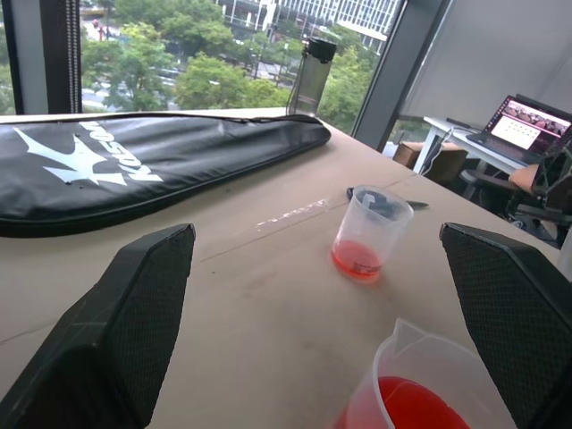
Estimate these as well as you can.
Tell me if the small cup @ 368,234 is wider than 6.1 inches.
No
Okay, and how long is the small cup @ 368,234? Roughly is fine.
4 inches
